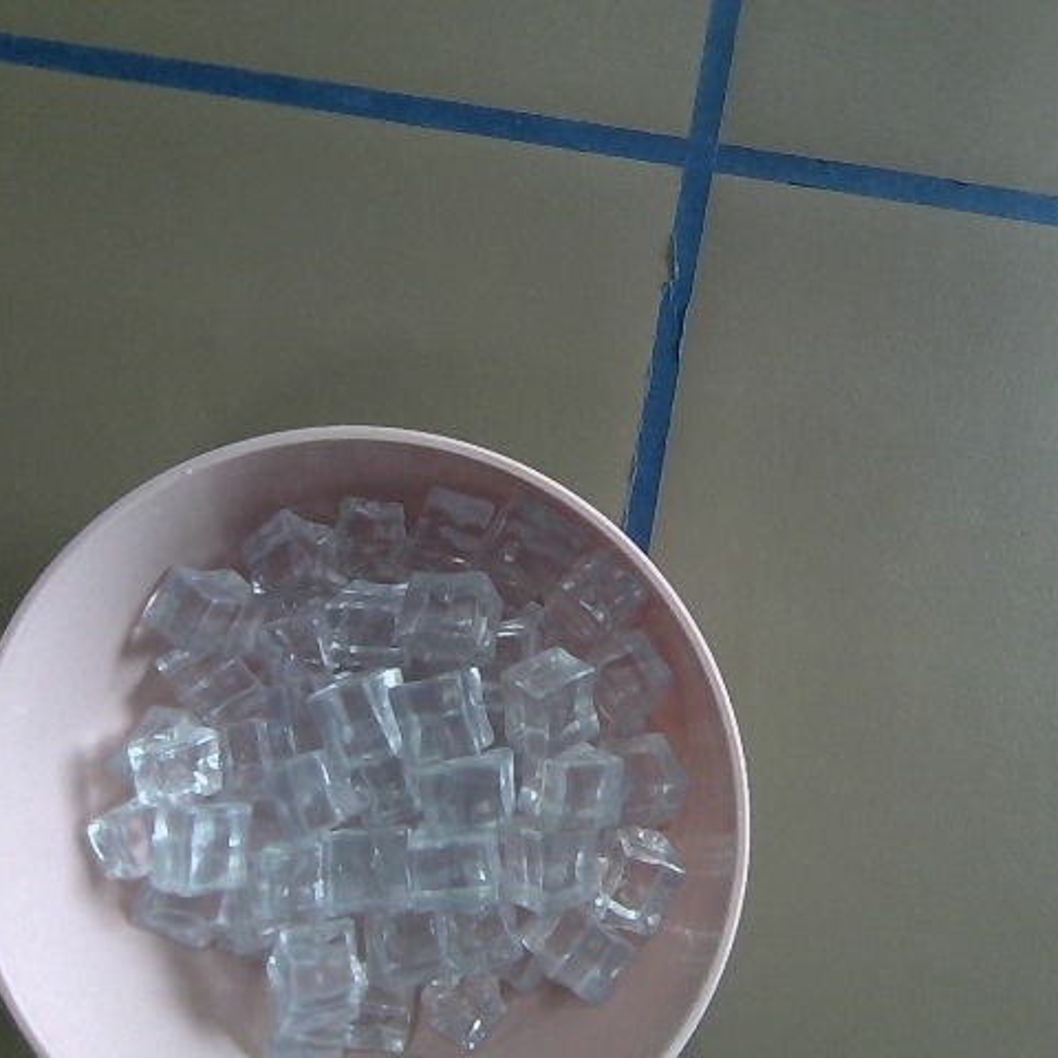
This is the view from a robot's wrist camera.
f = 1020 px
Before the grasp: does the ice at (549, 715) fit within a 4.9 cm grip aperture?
Yes

